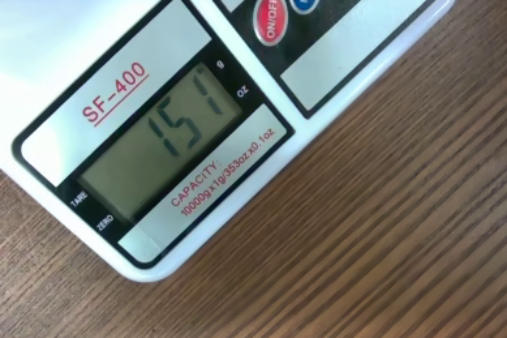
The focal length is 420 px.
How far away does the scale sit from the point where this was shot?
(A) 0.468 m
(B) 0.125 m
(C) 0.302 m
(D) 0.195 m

B

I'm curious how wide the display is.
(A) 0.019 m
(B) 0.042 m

A

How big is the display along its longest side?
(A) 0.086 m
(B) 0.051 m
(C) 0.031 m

B

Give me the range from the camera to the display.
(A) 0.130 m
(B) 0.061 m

A

